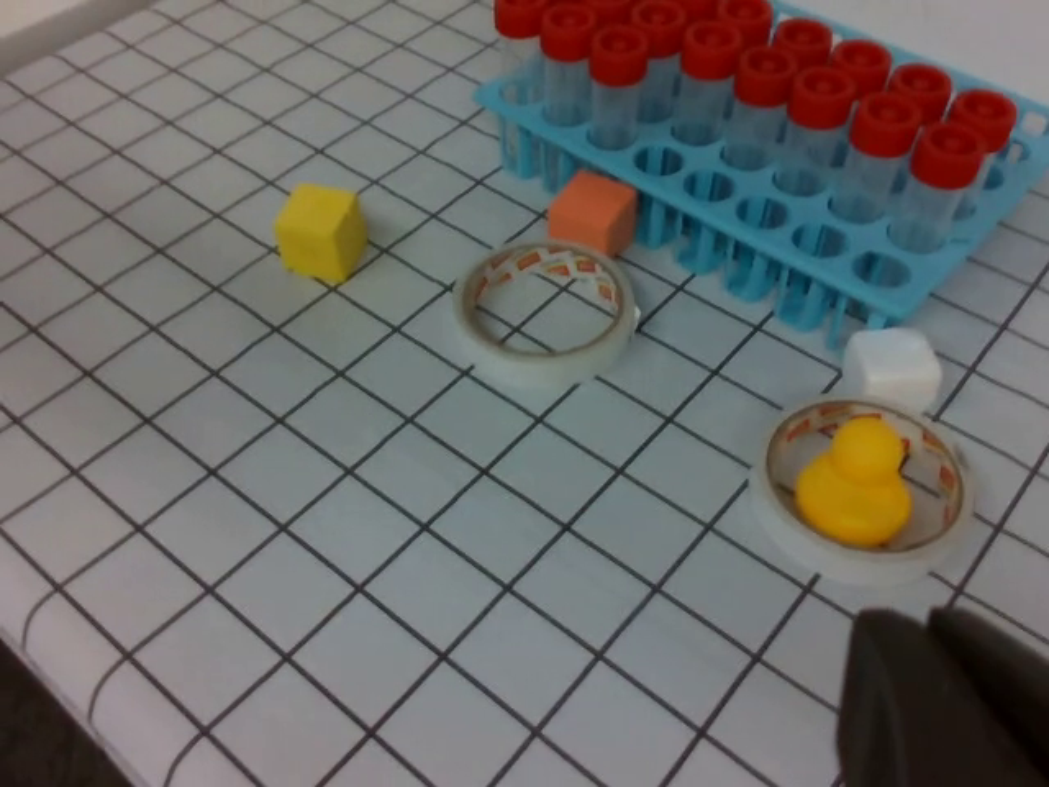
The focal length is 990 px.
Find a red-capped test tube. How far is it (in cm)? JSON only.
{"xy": [948, 148], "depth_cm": 44.0}
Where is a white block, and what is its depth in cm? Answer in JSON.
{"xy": [890, 364], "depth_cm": 45.4}
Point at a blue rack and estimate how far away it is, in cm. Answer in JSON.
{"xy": [777, 245], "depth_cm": 47.3}
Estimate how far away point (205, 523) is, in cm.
42.9
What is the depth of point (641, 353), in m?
0.49
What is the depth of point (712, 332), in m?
0.50
